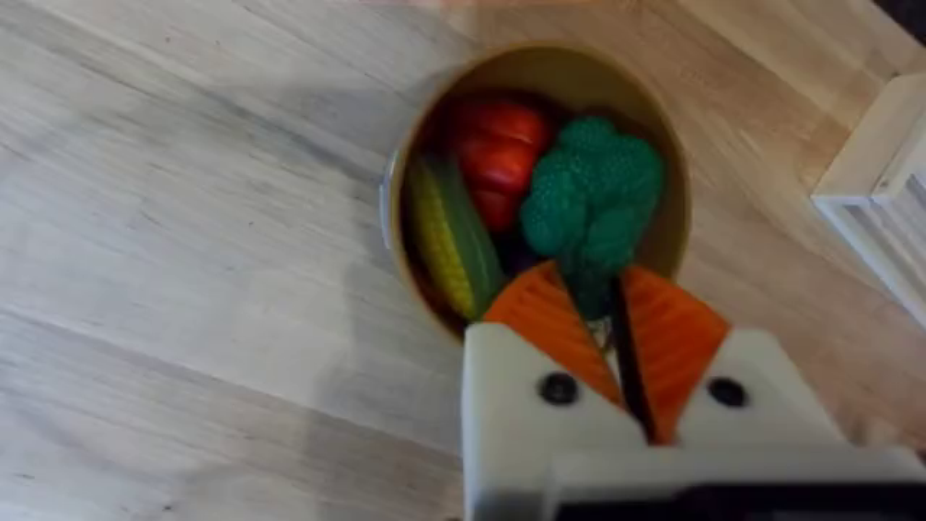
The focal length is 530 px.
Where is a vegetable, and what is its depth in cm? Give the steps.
Pixel: (449, 230)
Edges: (420, 251), (480, 223)
Apparent size = √((480 − 420)² + (251 − 223)²) = 66 px
Physical size ≈ 3.0 cm
Distance from the camera = focal length × physical size / apparent size = 530 × 3.0 / 66 = 24.1 cm
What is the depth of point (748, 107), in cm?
37.0
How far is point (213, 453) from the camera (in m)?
0.29
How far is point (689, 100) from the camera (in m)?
0.36
